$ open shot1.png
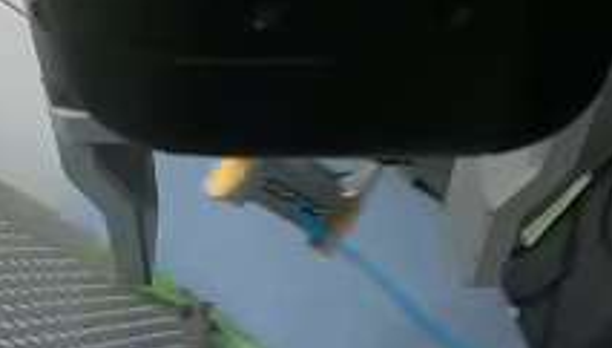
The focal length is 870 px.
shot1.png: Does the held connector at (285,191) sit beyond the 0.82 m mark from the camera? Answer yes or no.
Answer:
No.
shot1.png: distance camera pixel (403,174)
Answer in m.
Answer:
The camera is separated from pixel (403,174) by 1.44 m.
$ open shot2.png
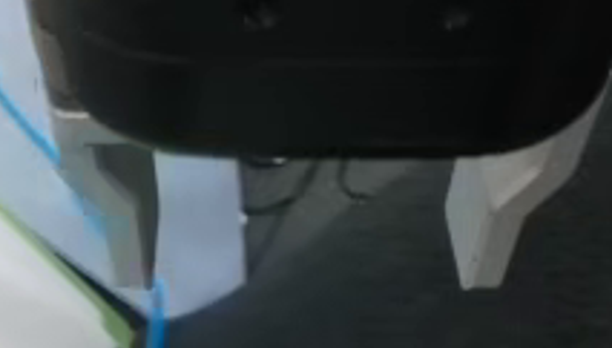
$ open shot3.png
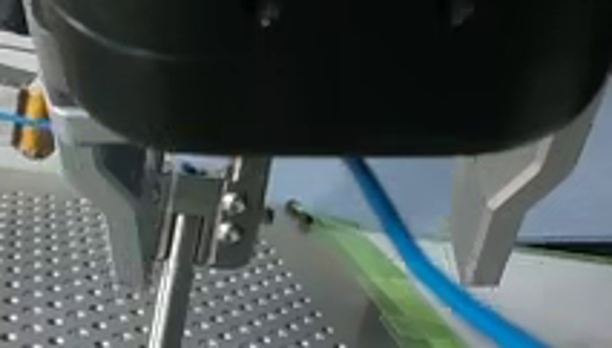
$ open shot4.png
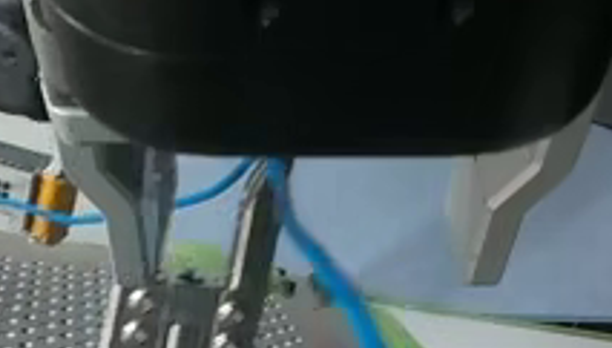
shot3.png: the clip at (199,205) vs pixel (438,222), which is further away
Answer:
From the camera's viewpoint, the farther of the clip at (199,205) and pixel (438,222) is pixel (438,222).
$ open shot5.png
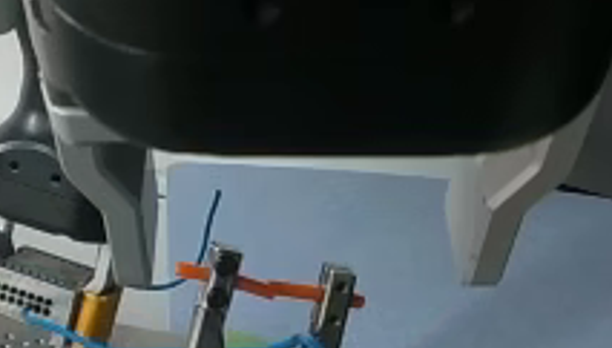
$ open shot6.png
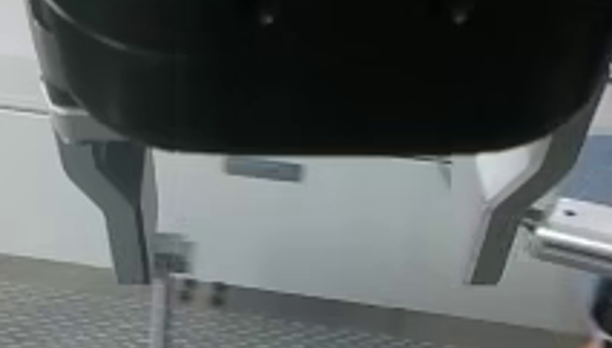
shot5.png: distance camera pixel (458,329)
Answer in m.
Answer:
From the lens, pixel (458,329) is about 0.82 m away.
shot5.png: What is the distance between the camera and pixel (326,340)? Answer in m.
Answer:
The z-distance from the camera to pixel (326,340) is 0.18 m.
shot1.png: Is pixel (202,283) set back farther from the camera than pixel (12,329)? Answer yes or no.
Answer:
Yes.
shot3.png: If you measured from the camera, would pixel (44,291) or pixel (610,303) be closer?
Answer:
Between pixel (44,291) and pixel (610,303), the lens is nearest to pixel (44,291).
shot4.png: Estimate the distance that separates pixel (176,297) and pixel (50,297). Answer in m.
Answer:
A string stretched from pixel (176,297) to pixel (50,297) would measure 0.35 m.
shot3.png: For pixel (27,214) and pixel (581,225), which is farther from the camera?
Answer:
Comparing how far pixel (27,214) and pixel (581,225) are from the camera, the farther is pixel (581,225).
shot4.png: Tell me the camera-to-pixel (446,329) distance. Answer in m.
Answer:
The estimated depth of pixel (446,329) from the camera is 0.64 m.
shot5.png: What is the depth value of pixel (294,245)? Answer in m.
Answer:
Along the camera's viewing axis, pixel (294,245) is 0.94 m out.
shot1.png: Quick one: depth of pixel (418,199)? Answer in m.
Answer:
In camera coordinates, pixel (418,199) has a depth of 1.31 m.
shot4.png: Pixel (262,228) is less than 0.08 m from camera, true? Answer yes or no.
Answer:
No.
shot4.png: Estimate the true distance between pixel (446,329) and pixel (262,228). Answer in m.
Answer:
Pixel (446,329) and pixel (262,228) are 0.48 m apart.
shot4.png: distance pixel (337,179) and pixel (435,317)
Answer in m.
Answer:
From pixel (337,179) to pixel (435,317) it is 0.29 m.
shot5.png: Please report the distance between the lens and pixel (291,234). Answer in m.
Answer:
Along the camera's viewing axis, pixel (291,234) is 0.96 m out.
